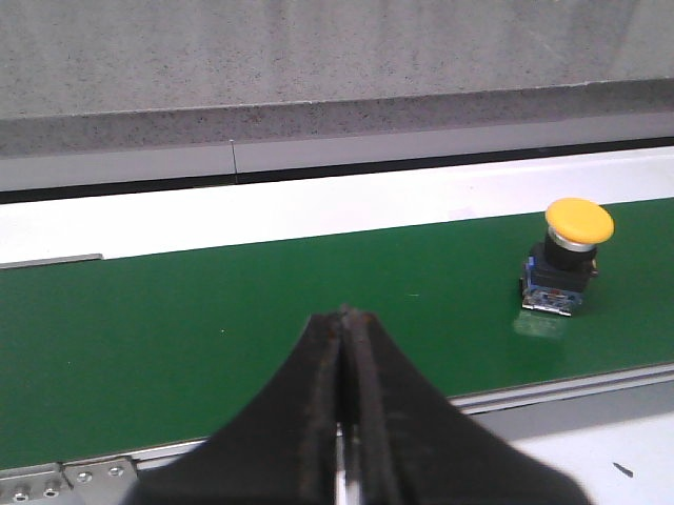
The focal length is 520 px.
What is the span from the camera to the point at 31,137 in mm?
476

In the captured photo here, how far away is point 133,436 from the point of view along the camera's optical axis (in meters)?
0.28

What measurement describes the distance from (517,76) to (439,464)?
56.2cm

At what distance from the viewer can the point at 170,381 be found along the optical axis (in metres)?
0.30

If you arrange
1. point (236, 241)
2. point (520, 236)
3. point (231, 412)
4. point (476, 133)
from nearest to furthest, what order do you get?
1. point (231, 412)
2. point (520, 236)
3. point (236, 241)
4. point (476, 133)

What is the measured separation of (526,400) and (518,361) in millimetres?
23

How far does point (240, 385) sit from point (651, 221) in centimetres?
34.9

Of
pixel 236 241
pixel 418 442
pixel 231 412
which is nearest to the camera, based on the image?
pixel 418 442

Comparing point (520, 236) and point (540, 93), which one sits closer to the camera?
point (520, 236)

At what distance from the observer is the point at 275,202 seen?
0.54 m

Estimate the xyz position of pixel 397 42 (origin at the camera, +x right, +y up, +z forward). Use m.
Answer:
(0.071, 0.222, 0.617)

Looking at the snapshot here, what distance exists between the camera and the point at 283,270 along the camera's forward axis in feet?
1.22

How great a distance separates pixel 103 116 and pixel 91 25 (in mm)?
220

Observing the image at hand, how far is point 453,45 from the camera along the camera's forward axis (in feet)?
2.02

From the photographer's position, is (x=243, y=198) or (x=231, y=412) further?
(x=243, y=198)

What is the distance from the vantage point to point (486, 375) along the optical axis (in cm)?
31.1

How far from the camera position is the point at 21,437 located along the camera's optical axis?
10.85 inches

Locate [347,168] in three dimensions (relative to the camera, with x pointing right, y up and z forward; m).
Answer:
(0.010, 0.068, 0.583)

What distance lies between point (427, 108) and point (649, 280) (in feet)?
0.86

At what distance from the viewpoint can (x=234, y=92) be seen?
1.680 feet

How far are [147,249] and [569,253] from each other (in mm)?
356

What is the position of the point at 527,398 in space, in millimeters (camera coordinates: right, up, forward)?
(115, -102, 315)

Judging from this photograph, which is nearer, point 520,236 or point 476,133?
point 520,236
